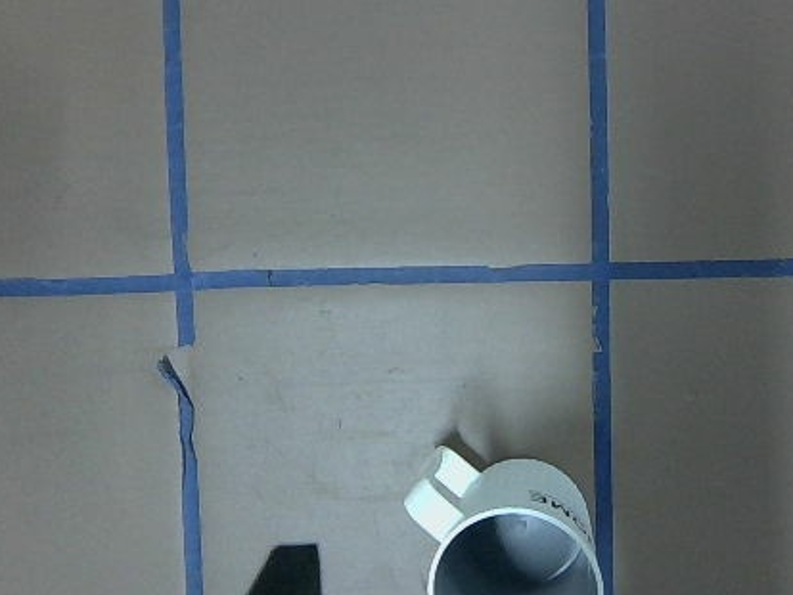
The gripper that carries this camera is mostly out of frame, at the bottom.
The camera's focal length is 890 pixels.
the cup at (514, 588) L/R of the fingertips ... left
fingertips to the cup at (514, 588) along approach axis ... 33 centimetres
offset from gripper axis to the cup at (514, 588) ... left 2 centimetres, then down 18 centimetres
